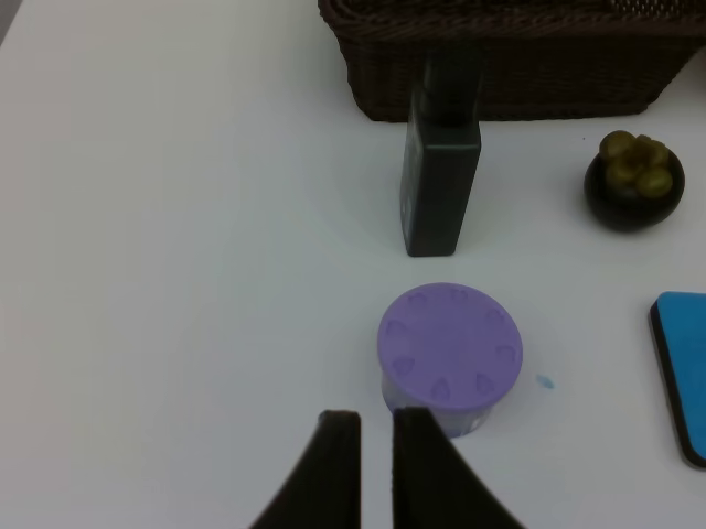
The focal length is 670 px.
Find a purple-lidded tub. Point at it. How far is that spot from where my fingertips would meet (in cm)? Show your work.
Where the fingertips would meet: pixel (377, 431), depth: about 12.4 cm
Purple-lidded tub: pixel (449, 344), depth: about 35.1 cm
Ahead = object depth - fingertip depth = 35.1 - 12.4 = 22.7 cm
Right of the fingertips: about 4.4 cm
Down from the fingertips: about 1.0 cm
Straight-line distance = sqrt(ahead^2 + right^2 + down^2) = sqrt(22.7^2 + 4.4^2 + 1.0^2) = 23.1 cm
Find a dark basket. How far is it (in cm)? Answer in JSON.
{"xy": [563, 57], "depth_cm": 46.3}
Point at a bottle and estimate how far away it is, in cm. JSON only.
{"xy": [442, 153], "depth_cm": 36.9}
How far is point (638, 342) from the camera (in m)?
0.416
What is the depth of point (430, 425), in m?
0.111
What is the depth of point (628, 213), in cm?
43.8
